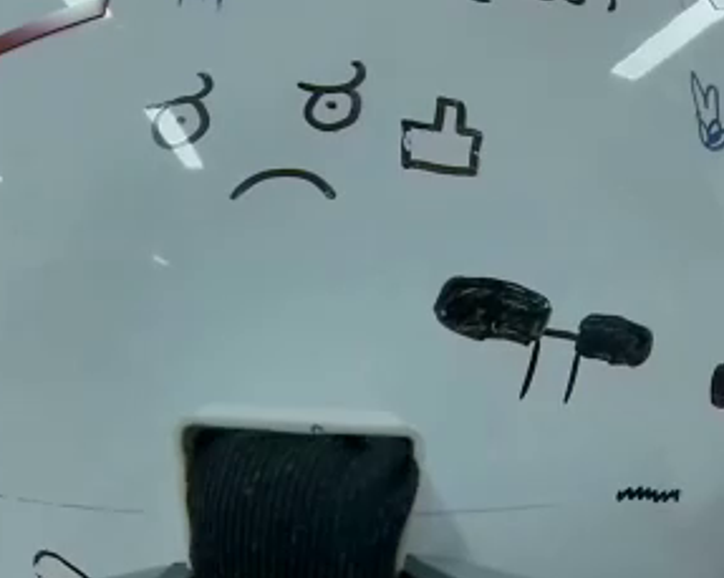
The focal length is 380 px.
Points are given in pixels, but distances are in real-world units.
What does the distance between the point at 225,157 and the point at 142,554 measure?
0.131 meters

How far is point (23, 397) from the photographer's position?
9.1 centimetres

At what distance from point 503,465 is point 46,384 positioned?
0.150 m

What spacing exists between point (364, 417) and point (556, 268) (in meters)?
0.076

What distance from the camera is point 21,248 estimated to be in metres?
0.097

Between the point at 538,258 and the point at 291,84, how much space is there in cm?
9.2

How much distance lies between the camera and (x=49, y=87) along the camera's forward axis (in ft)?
0.343

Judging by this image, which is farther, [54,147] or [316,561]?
[54,147]

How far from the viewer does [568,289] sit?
12.0 cm

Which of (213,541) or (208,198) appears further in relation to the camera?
(208,198)

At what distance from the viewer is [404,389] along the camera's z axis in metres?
0.109

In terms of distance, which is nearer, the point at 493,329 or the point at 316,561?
the point at 316,561

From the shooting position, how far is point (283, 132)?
0.113 meters

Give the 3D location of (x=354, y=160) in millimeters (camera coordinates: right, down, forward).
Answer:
(-2, -38, 114)

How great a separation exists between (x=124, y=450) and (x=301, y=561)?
0.066 metres

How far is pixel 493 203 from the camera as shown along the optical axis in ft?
0.390

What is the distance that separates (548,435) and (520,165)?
85mm

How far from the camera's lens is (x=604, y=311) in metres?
0.121

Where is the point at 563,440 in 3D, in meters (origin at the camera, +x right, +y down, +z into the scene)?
(0.068, 0.046, 0.114)

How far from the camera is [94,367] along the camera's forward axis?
97 mm

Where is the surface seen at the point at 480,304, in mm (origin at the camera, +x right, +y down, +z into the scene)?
(35, 4, 115)
